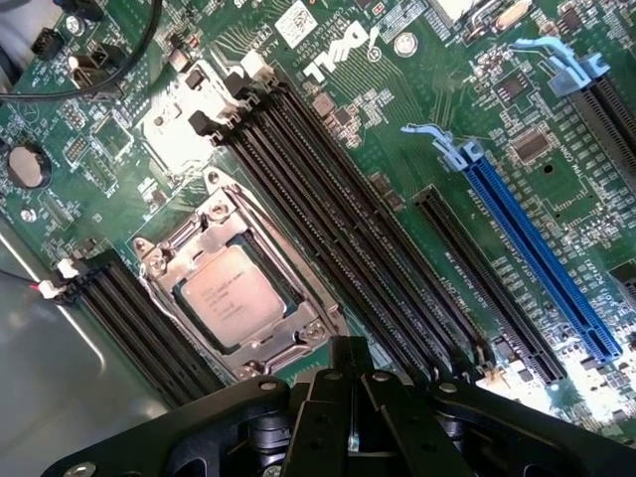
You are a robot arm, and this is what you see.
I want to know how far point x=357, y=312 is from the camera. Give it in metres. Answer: 0.170 metres
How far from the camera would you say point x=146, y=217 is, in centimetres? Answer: 19.0 centimetres
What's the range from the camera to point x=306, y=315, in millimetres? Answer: 175 millimetres
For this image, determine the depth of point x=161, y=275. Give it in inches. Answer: 7.5 inches
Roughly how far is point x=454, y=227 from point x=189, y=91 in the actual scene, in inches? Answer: 4.8 inches
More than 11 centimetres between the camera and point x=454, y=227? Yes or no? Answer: yes
